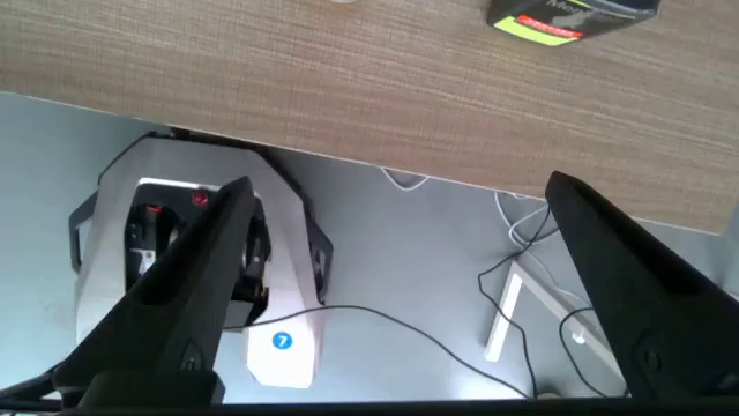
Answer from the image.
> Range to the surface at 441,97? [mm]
282 mm
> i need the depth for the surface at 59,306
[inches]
41.1 in
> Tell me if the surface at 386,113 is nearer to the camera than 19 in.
yes
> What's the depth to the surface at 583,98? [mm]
288 mm
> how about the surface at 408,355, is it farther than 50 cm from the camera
yes
